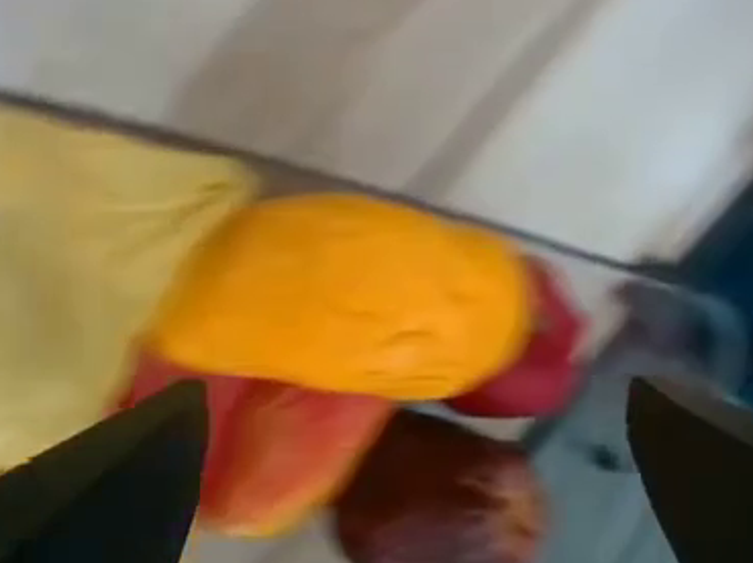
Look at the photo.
- What distance along the pointing axis separates the jaws from the fruit at (441, 498) in cm? Digits only.
= 9.6
- With respect to the gripper, is the fruit at (441, 498) located on the left or on the right?
= right
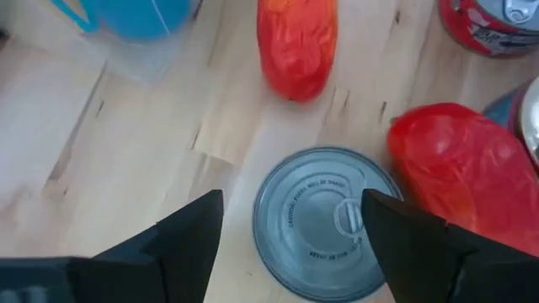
- What distance along the pointing axis separates the jaws from the red tomato at (296, 22) in cm? Digits only.
= 7.4
- With respect to the gripper, is the pull-tab lid at (313, 245) located on the left or on the right?
= right
